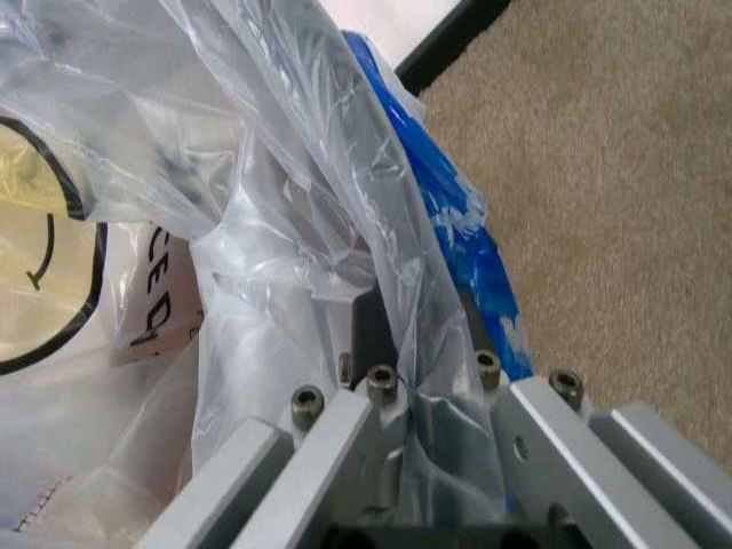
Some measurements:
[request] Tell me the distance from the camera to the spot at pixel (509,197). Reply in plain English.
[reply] The spot at pixel (509,197) sits 16.3in from the camera.
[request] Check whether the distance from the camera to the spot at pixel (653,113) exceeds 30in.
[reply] No.
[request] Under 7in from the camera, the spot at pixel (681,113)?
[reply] No.
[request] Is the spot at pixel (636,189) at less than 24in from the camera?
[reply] Yes.
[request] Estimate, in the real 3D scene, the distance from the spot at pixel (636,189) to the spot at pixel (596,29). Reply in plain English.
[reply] A string stretched from the spot at pixel (636,189) to the spot at pixel (596,29) would measure 5.7in.
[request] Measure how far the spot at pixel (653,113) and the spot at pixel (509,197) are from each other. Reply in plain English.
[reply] distance from the spot at pixel (653,113) to the spot at pixel (509,197) is roughly 5.5in
